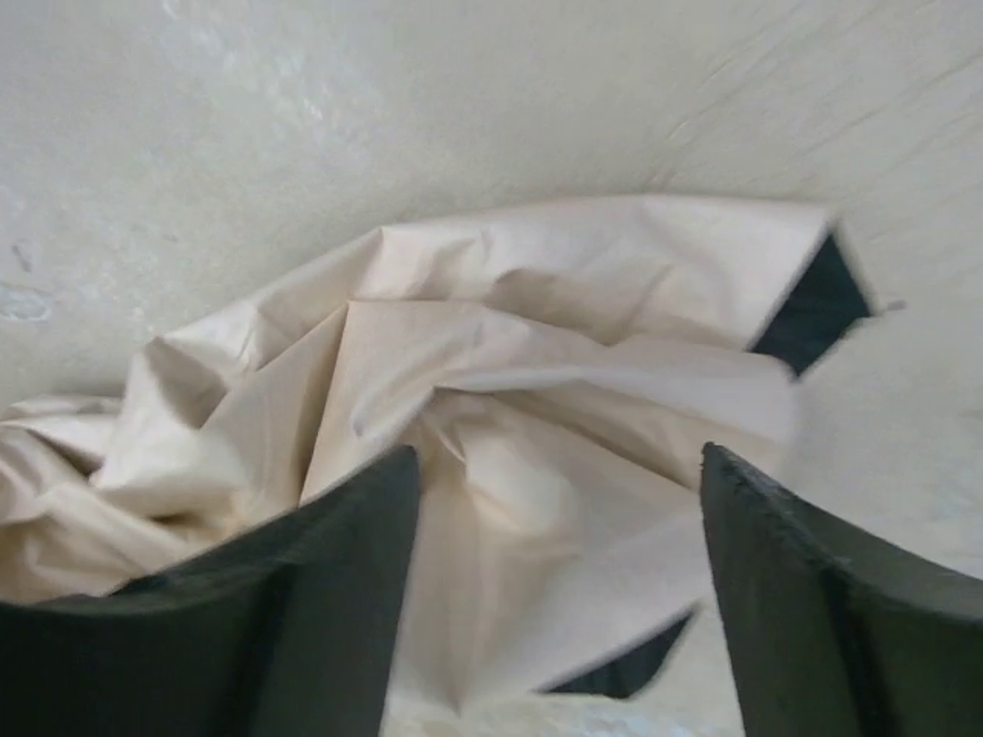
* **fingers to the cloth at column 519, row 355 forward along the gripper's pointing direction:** 6 cm.
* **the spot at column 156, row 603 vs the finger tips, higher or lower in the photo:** Lower.
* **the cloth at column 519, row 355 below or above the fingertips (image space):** Above.
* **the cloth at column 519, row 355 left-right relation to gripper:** Left.
